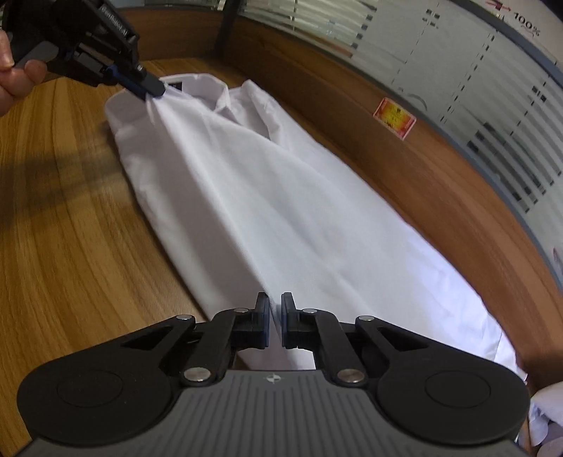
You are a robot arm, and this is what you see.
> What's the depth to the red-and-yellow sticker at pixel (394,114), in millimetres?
Roughly 340 mm.
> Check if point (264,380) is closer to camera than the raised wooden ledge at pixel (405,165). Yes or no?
Yes.
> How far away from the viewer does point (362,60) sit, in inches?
Roughly 13.2 in.
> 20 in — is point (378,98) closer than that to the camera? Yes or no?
Yes.
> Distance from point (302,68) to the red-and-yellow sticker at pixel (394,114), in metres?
Roughly 0.203 m.
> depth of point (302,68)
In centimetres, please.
Roughly 42.0 cm.
